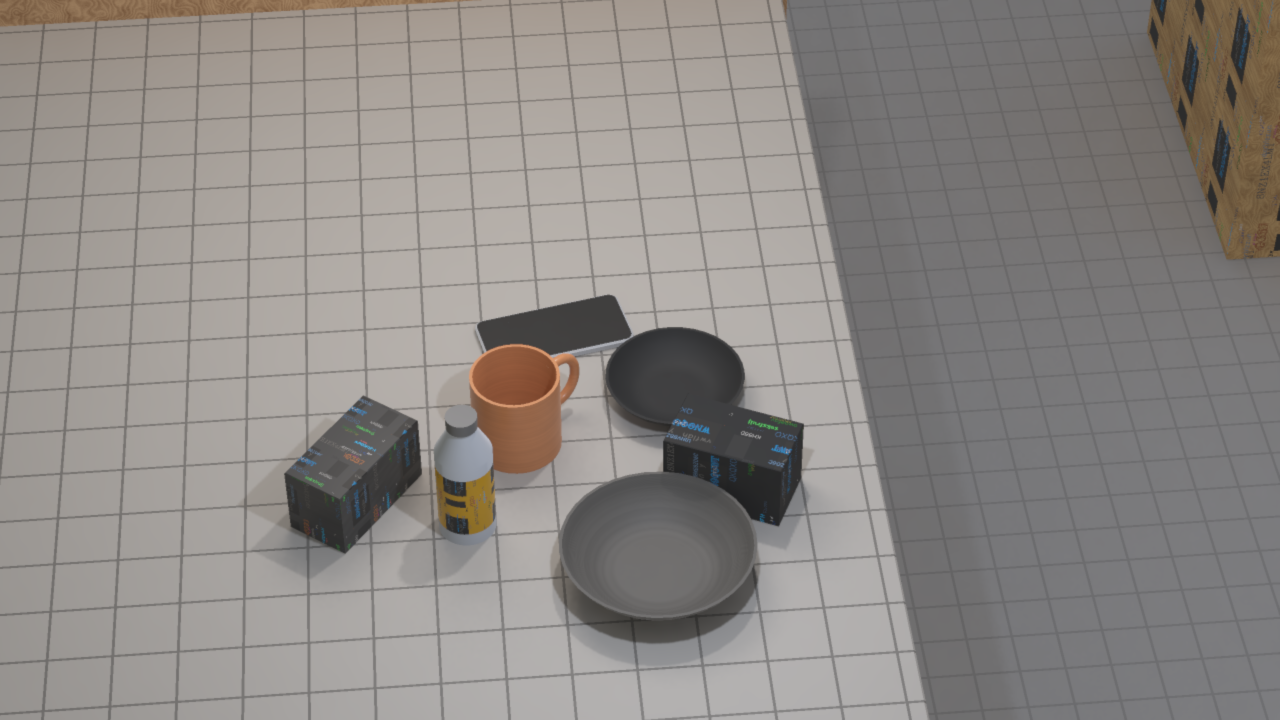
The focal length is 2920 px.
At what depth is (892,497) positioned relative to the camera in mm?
3898

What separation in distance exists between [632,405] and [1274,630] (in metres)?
1.203

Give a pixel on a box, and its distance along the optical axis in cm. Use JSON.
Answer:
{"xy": [738, 454], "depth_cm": 275.2}

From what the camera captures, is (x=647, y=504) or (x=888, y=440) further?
(x=888, y=440)

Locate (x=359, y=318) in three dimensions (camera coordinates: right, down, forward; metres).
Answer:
(-0.288, -0.043, 3.002)

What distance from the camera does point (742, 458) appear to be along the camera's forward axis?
2749 mm

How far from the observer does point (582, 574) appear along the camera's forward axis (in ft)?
8.921

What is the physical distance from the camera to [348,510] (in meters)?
2.736

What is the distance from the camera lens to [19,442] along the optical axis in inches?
113.15

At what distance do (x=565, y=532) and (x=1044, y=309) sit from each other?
1588mm

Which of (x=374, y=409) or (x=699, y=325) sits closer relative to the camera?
(x=374, y=409)

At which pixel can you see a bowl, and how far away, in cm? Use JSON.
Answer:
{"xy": [658, 545], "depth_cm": 276.7}

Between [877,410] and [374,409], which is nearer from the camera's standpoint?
[374,409]

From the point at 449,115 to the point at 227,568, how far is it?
2.295 ft

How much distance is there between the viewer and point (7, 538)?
278.1 cm

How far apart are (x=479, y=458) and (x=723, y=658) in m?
0.291

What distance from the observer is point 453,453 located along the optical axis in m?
2.699

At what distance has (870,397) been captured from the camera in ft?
13.240

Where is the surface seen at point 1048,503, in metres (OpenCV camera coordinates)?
(0.544, 0.191, 3.889)
